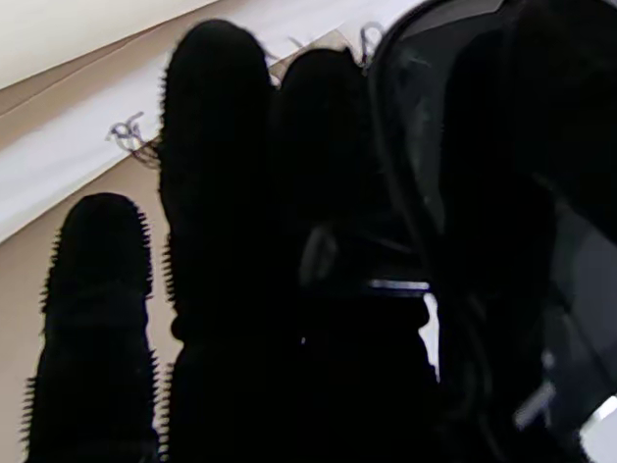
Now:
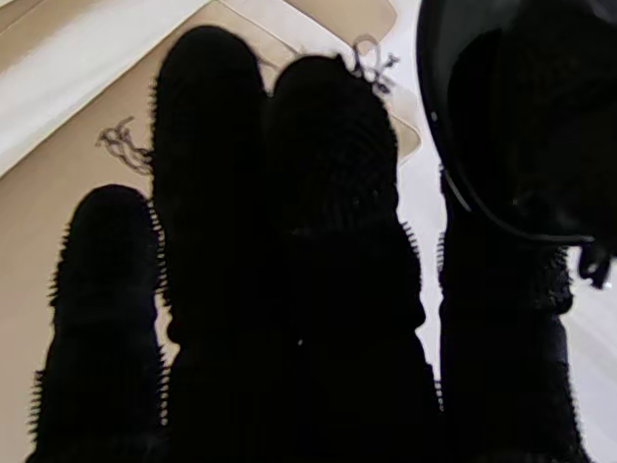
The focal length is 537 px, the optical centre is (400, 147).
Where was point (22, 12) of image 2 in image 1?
[52, 82]
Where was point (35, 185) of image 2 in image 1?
[35, 251]
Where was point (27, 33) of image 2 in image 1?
[54, 102]
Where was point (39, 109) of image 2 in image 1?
[53, 176]
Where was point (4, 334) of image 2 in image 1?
out of view
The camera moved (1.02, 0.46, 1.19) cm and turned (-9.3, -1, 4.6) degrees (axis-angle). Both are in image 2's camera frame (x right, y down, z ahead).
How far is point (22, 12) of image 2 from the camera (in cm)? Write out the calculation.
In image 1: (52, 82)
Lens distortion: small
Corrected for the turn = (52, 82) rotated by (9.3, 1, -4.6) degrees = (48, 21)
Parallax in x = 48 - 22 = 26 px
Pixels from centre = 48 - 400 = -352 px
Depth = (focal length * move right - pixels from centre * move ahead) / parallax = (537 * 1.02 - (-352) * 1.19) / 26 = (547.74 - (-418.88)) / 26 = 966.62 / 26 = 37.2 cm
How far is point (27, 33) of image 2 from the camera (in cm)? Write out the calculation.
In image 1: (54, 102)
Lens distortion: small
Corrected for the turn = (54, 102) rotated by (9.3, 1, -4.6) degrees = (53, 42)
Parallax in x = 53 - 27 = 26 px
Pixels from centre = 53 - 400 = -347 px
Depth = (focal length * move right - pixels from centre * move ahead) / parallax = (537 * 1.02 - (-347) * 1.19) / 26 = (547.74 - (-412.93)) / 26 = 960.67 / 26 = 36.9 cm
